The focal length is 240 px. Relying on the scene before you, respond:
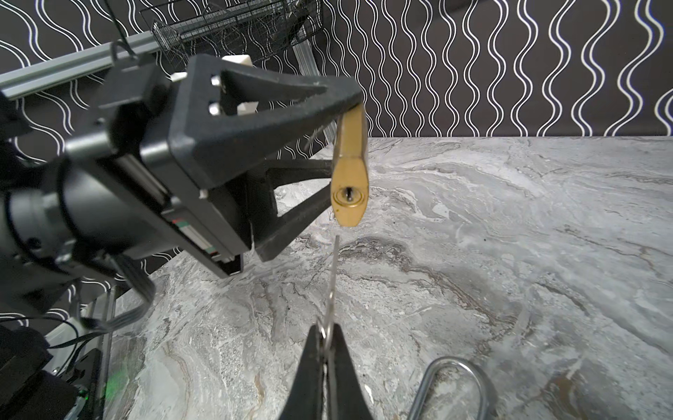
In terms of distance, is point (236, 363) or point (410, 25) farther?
point (410, 25)

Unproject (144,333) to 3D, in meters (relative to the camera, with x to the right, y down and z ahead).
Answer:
(-0.295, 0.200, 0.385)

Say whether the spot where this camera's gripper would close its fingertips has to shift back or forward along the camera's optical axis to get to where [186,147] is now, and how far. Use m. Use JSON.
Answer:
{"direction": "back", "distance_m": 0.018}

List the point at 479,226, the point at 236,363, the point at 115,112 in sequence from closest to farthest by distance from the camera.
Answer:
the point at 115,112 < the point at 236,363 < the point at 479,226

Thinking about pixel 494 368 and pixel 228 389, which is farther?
pixel 228 389

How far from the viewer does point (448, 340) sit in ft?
0.719

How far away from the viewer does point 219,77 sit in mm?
103

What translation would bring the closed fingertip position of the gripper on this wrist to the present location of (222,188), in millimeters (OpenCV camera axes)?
(-45, -57, 13)

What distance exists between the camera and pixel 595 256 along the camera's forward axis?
22.8 cm

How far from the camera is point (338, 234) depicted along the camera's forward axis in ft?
1.311

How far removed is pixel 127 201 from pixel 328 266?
289mm

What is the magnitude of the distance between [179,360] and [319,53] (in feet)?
2.509

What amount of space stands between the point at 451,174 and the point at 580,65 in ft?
0.756

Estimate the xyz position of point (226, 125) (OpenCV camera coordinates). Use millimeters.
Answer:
(-35, -26, 83)

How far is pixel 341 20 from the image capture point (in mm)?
608

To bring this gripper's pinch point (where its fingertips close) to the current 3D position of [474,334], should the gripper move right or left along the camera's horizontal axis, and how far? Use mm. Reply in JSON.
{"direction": "right", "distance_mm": 138}

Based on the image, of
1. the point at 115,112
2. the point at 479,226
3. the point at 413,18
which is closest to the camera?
the point at 115,112

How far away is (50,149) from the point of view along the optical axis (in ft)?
1.470

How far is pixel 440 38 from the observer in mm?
473

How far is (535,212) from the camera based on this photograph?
289 millimetres

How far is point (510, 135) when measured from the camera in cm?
46.8

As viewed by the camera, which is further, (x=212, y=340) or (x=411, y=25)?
(x=411, y=25)

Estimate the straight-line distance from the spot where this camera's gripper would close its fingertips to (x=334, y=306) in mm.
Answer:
211

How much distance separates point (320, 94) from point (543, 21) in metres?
0.475

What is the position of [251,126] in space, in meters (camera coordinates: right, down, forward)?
(-0.026, -0.026, 0.086)

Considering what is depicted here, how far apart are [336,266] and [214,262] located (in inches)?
8.98

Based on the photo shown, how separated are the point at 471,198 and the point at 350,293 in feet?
0.728
